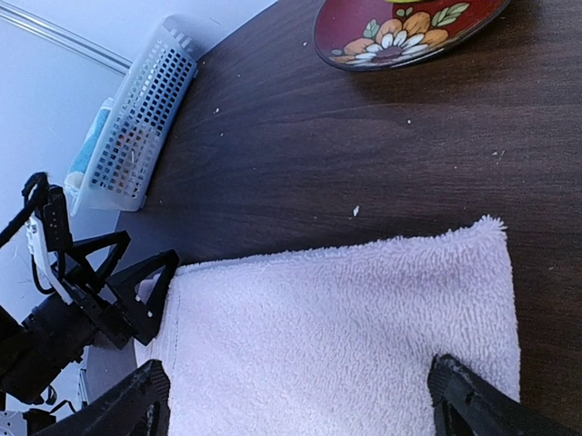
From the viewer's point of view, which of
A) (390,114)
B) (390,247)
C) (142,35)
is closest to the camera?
(390,247)

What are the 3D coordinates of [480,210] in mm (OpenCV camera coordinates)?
(73, -2, 107)

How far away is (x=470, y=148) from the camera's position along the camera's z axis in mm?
117

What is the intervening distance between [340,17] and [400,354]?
22.0 centimetres

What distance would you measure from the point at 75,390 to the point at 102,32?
0.844 m

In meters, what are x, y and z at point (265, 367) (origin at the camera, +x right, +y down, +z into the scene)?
(-0.017, 0.083, 0.154)

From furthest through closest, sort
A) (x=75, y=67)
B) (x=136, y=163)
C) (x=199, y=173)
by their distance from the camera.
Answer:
(x=75, y=67), (x=136, y=163), (x=199, y=173)

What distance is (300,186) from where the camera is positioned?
0.189m

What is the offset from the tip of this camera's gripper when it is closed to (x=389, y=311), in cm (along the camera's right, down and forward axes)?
(3.7, -1.6, 2.6)

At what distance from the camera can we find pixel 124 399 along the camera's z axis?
6.5 centimetres

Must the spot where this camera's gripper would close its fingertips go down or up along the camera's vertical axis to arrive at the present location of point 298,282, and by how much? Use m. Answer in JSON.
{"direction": "up", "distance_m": 0.020}

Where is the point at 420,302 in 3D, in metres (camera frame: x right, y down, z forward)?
(0.049, 0.034, 0.111)

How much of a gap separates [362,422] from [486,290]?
7.3cm

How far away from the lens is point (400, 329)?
0.369ft

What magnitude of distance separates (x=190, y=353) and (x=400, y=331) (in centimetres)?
16.0

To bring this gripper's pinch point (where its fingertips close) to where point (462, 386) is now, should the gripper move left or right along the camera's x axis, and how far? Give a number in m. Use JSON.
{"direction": "right", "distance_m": 0.047}

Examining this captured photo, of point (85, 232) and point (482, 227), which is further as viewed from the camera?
point (85, 232)

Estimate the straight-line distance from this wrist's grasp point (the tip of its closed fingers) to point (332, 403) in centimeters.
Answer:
4.3

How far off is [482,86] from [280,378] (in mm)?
175

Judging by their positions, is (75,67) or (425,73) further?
(75,67)

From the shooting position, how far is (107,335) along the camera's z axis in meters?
0.212

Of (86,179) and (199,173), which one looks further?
(86,179)

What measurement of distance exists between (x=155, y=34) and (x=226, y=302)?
1.418ft

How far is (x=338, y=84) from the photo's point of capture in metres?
0.194

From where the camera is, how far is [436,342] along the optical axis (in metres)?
0.101

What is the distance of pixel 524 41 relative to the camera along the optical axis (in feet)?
0.343

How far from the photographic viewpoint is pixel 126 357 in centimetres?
33.1
